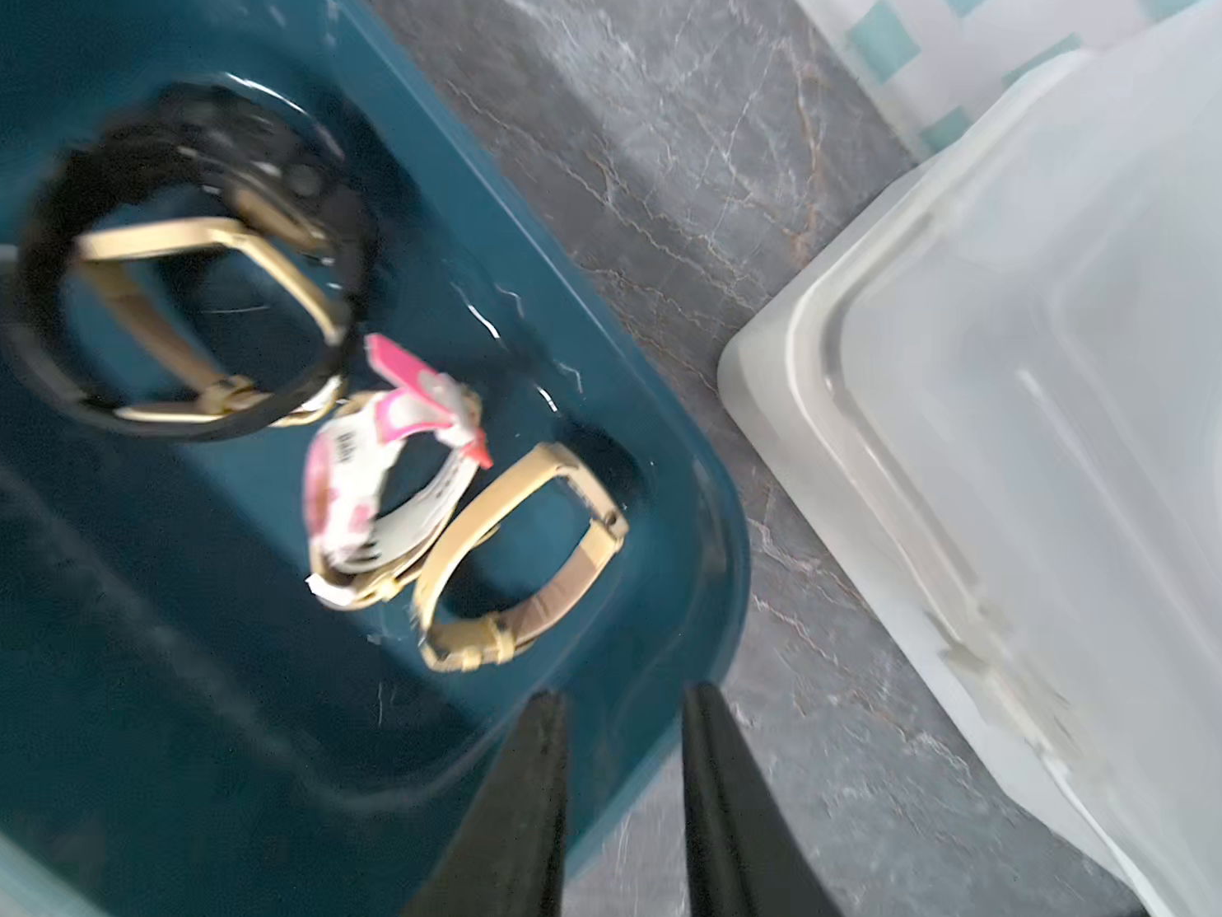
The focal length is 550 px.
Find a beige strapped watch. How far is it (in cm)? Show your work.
Position in the image: (464, 644)
Edge pixels: (423, 653), (597, 479)
Size in pixels = sqrt((597 - 423)^2 + (653 - 479)^2) = 246 px
Actual size ≈ 7.5 cm
Distance = focal length * actual size / size in pixels = 550 * 7.5 / 246 = 16.8 cm
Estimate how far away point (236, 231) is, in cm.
15.2
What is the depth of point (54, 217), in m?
0.14
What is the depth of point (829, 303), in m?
0.15
